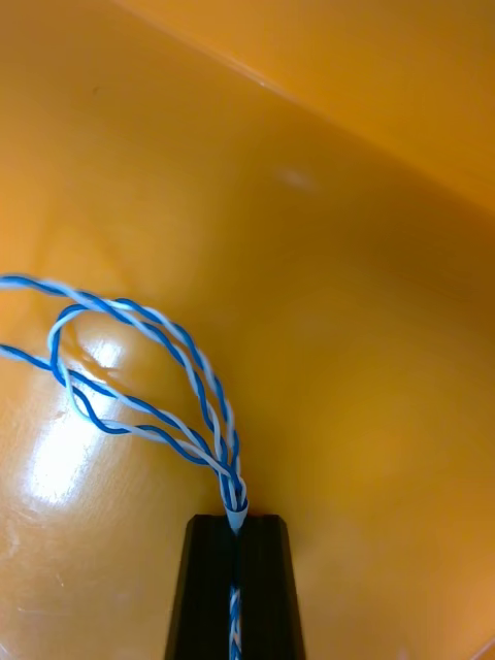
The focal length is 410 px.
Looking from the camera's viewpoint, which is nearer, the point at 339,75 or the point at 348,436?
the point at 339,75

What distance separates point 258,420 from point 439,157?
63 mm

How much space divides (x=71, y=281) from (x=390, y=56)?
0.237 ft

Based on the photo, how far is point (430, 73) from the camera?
6.9 cm

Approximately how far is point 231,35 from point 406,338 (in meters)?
0.065

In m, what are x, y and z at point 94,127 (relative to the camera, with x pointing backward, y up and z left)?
(-0.075, 0.038, 0.027)

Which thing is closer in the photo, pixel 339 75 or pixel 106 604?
pixel 339 75

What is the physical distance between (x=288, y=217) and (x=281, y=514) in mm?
69

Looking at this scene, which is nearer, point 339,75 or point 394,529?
point 339,75

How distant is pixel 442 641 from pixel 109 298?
0.401ft

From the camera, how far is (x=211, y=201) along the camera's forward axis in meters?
0.078

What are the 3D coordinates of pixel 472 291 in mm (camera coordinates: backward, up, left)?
(-80, 8, -46)

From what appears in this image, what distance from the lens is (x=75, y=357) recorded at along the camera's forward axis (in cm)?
8.9

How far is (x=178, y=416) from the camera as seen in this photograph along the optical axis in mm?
92

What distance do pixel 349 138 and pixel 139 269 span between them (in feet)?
0.153

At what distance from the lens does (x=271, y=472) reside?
0.310 feet

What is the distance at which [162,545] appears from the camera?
0.337 feet

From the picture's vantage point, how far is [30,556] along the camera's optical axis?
106mm

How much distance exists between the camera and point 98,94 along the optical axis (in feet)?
0.241

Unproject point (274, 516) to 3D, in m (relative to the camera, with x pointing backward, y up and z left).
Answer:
(-0.097, -0.045, -0.009)

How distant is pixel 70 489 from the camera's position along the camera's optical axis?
99mm
